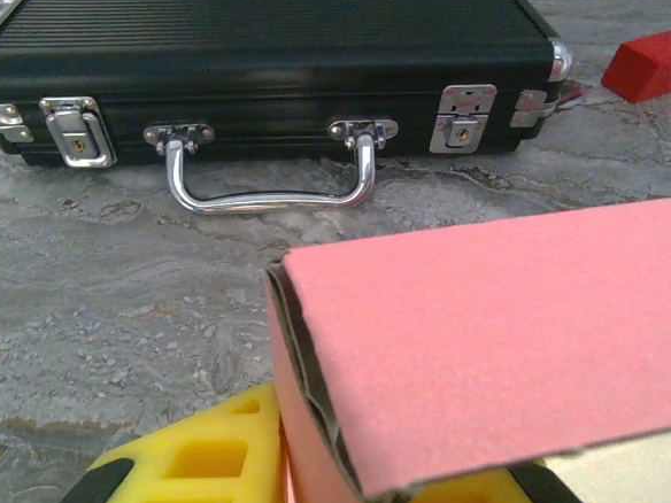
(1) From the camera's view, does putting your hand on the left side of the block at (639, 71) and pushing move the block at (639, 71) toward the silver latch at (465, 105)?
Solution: no
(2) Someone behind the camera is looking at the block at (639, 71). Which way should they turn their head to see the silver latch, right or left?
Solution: left
